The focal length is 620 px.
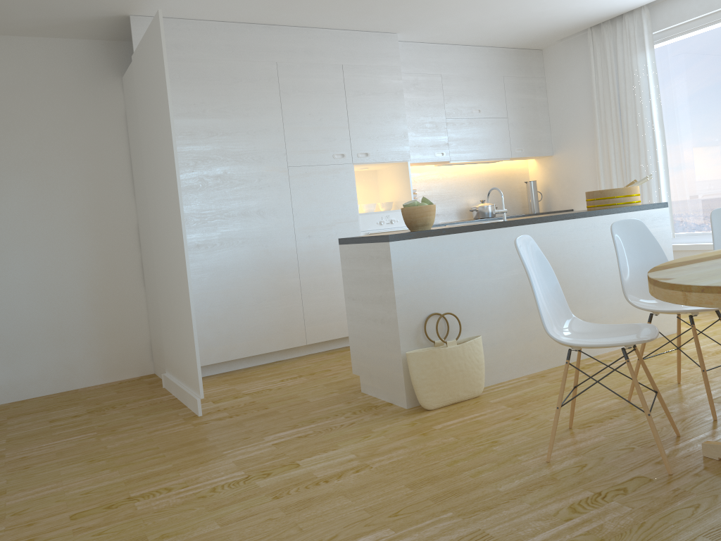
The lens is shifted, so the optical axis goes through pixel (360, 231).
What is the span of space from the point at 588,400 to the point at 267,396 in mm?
1922

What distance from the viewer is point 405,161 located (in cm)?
563

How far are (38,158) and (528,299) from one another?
3.71 metres

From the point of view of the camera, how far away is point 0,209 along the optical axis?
458 cm

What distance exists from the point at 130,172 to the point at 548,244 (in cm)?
328

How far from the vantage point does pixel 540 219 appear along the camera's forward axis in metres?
3.91

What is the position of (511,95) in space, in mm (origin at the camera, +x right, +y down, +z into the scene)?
(1580, -1419, 6518)

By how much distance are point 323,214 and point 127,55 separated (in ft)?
6.72

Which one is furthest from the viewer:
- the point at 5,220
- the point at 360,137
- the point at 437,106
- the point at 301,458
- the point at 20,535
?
the point at 437,106

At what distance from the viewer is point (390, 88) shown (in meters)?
5.55

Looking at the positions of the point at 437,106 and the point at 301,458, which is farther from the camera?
the point at 437,106

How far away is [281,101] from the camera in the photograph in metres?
5.04

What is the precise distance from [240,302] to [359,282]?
1453 millimetres

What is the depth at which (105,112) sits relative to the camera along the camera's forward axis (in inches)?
195

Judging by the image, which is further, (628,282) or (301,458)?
(628,282)

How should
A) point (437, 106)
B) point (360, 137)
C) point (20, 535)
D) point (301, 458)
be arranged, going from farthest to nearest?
1. point (437, 106)
2. point (360, 137)
3. point (301, 458)
4. point (20, 535)

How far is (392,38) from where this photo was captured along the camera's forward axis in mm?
5587

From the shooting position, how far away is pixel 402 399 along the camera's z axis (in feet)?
11.2

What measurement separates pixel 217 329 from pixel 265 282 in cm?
51

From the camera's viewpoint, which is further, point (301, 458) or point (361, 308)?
point (361, 308)

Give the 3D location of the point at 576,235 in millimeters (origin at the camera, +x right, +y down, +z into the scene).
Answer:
(1406, 29, 4060)

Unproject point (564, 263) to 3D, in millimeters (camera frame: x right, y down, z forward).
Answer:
(1308, 209, 3997)

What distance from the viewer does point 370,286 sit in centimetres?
360
